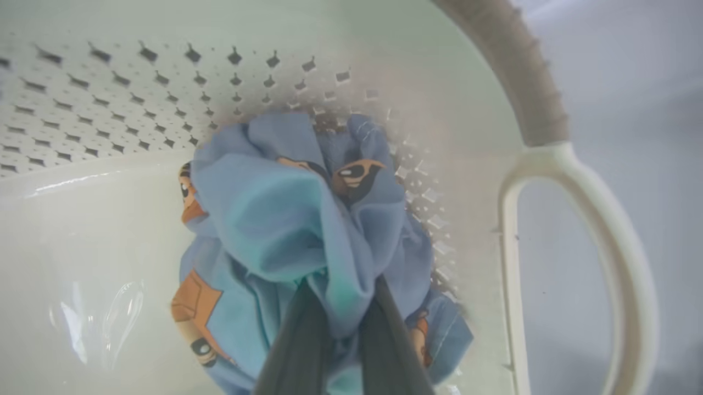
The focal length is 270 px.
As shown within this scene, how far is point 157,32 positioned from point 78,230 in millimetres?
153

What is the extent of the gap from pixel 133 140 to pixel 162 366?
0.159 meters

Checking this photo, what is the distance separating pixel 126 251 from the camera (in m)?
0.179

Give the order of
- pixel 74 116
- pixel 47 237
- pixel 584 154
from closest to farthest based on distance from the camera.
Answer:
pixel 74 116 → pixel 47 237 → pixel 584 154

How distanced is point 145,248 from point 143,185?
0.142 ft

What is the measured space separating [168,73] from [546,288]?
1.472ft

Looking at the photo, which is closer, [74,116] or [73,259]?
[74,116]

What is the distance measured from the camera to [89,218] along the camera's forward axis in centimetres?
17.1

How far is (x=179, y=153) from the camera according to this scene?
0.181 m

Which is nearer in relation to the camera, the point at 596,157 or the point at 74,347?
the point at 74,347

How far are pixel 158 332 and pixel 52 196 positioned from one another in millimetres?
112

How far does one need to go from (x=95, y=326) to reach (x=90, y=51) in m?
0.179

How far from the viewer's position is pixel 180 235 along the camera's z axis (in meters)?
0.188

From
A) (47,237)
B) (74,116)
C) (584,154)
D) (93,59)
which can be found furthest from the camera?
(584,154)

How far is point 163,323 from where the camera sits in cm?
18.9

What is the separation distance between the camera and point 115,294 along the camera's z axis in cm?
17.9

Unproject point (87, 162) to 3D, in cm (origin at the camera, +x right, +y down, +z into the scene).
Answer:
(-16.4, -3.0, 16.3)

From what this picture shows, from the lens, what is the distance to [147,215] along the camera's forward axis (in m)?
0.182

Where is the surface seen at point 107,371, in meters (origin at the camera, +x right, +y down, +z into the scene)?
(-0.170, 0.114, 0.180)

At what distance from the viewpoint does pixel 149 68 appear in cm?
11.0

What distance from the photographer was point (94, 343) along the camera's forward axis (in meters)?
0.177

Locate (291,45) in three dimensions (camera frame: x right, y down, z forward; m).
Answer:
(-0.023, -0.065, 0.106)

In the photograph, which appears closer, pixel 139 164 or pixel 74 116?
pixel 74 116
